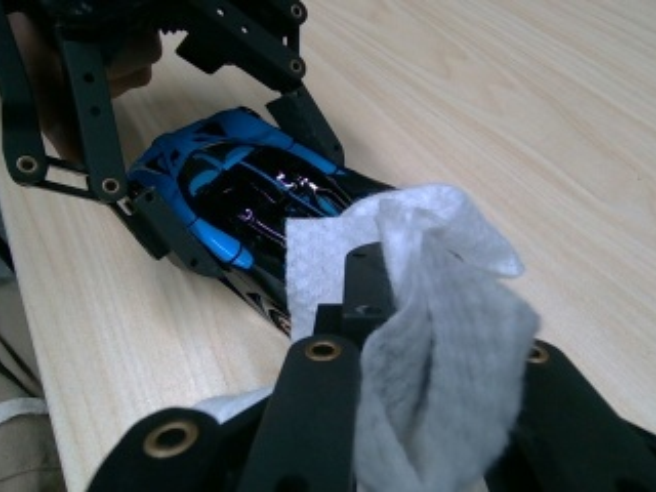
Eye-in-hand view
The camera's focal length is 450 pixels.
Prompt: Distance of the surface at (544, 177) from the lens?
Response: 7.9 inches

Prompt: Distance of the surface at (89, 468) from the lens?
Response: 5.7 inches

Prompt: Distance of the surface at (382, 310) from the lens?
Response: 3.2 inches

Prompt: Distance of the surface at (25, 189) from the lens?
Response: 8.9 inches

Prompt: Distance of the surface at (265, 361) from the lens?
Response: 6.4 inches

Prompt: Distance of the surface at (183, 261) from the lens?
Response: 6.3 inches

